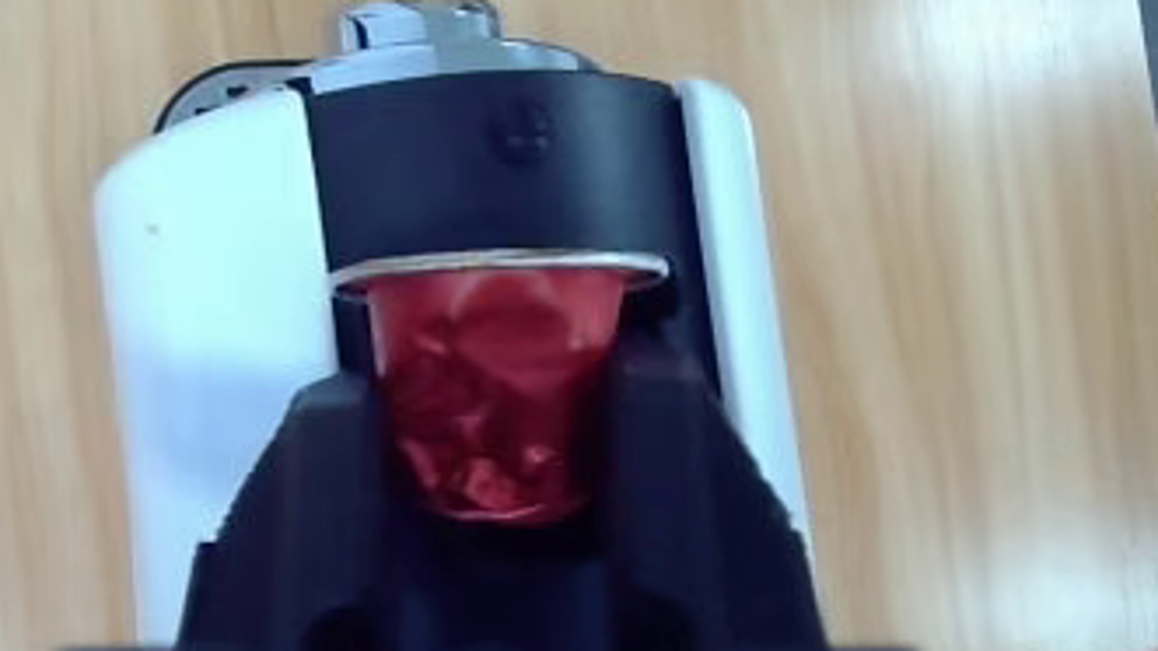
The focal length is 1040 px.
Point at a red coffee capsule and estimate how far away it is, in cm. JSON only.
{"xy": [488, 400], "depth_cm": 11.5}
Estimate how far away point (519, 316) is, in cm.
11.6
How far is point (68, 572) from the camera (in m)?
0.31
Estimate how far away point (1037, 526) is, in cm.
40.7
